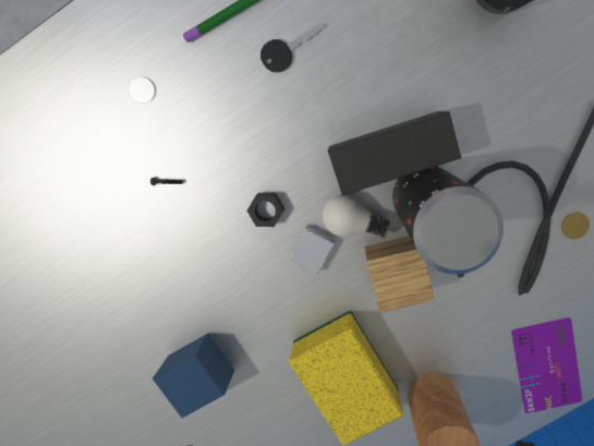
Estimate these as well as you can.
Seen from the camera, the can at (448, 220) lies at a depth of 28.7 centimeters.
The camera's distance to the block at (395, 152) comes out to 36.3 centimeters.
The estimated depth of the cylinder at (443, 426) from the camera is 37.3 centimeters.
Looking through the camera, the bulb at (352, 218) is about 39.5 centimeters away.
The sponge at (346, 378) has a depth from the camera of 41.5 centimeters.
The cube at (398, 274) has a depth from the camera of 38.9 centimeters.
